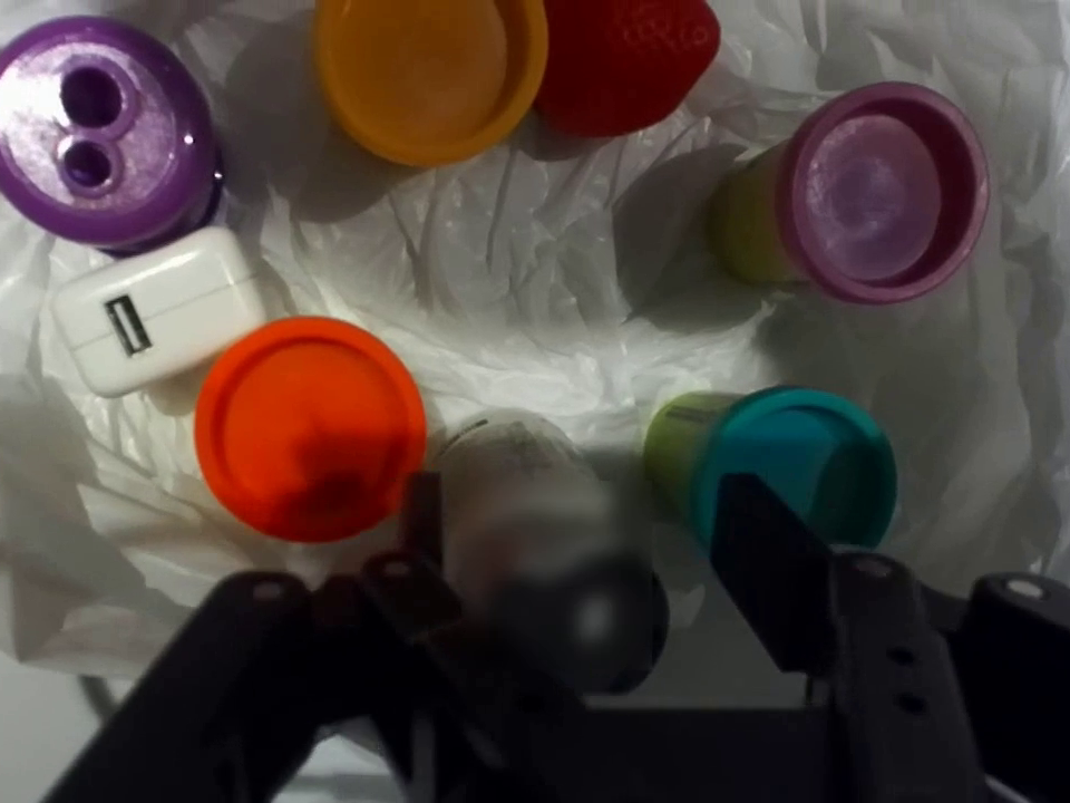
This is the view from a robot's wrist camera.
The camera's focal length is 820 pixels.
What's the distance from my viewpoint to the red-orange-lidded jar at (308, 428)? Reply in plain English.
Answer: 185 millimetres.
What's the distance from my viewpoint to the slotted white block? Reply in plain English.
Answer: 182 millimetres.
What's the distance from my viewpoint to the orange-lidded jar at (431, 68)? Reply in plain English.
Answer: 177 millimetres.
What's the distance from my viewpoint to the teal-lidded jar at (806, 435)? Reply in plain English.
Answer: 200 millimetres.
